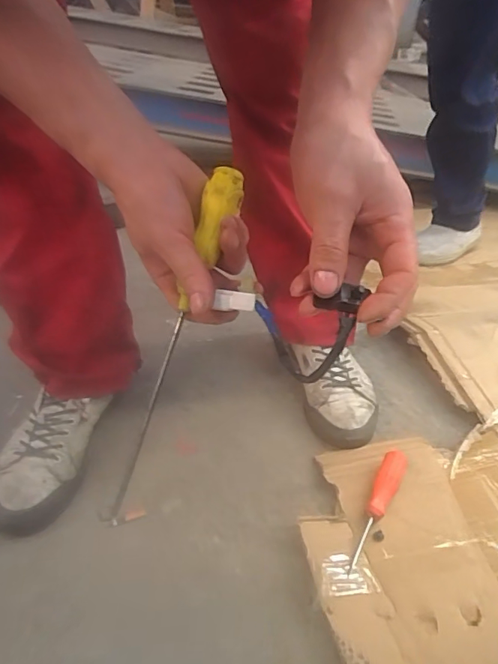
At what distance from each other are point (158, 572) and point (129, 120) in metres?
0.442

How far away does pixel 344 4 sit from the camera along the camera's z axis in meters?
0.336

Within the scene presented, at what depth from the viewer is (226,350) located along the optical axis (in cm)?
84.9

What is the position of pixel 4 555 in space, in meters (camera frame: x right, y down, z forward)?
(-0.261, 0.239, 0.518)

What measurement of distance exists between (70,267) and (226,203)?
242 millimetres

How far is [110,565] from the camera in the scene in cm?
52.2

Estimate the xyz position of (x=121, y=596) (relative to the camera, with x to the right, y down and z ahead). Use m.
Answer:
(-0.130, 0.270, 0.496)

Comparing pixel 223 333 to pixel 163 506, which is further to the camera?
pixel 223 333

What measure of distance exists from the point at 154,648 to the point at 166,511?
145 millimetres

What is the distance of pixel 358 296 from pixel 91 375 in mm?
383

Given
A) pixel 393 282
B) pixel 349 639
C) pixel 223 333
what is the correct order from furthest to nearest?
pixel 223 333 > pixel 349 639 > pixel 393 282

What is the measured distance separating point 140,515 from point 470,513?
38.7 cm

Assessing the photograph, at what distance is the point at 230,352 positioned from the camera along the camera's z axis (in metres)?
0.844

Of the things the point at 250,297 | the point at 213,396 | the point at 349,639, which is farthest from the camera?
the point at 213,396

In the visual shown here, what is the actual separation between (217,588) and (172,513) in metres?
0.102

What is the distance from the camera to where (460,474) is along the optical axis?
613 mm

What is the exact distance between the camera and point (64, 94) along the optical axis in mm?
360

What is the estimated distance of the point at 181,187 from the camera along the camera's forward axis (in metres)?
0.386

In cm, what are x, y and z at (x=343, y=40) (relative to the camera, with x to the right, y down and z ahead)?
(6.4, -19.8, 33.1)

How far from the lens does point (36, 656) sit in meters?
0.448

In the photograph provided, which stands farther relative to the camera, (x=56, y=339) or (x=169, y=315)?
(x=169, y=315)

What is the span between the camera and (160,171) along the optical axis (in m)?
0.382

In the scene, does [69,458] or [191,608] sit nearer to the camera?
[191,608]
